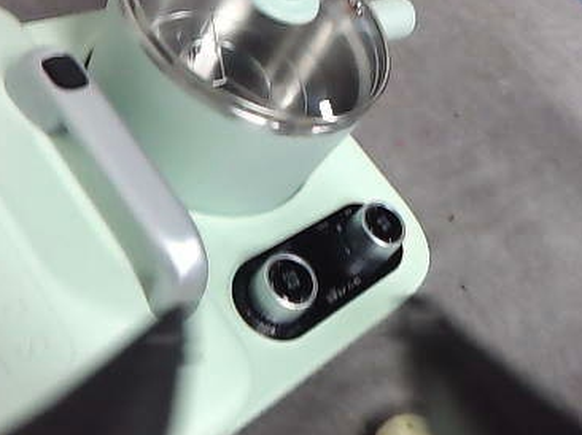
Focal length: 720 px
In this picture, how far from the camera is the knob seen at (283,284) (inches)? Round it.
Estimated at 15 in.
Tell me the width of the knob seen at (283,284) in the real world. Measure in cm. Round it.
Close to 4 cm.
